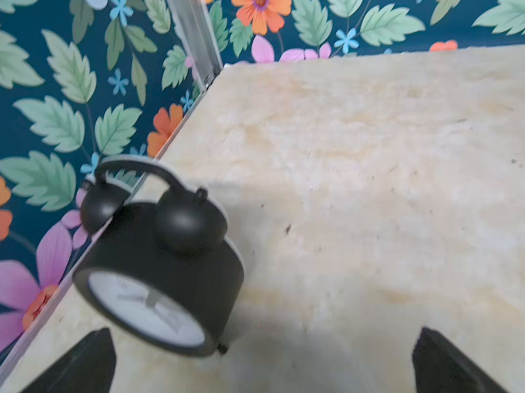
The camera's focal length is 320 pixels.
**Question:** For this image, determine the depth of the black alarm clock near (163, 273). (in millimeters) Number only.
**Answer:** 152

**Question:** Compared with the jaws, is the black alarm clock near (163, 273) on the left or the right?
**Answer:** left

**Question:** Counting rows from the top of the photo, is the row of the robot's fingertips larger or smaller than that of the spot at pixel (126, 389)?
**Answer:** smaller

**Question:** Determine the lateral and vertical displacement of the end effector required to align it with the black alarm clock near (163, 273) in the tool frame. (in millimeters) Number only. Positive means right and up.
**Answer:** [-50, -24]

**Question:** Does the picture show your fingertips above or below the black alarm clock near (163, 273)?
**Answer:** below

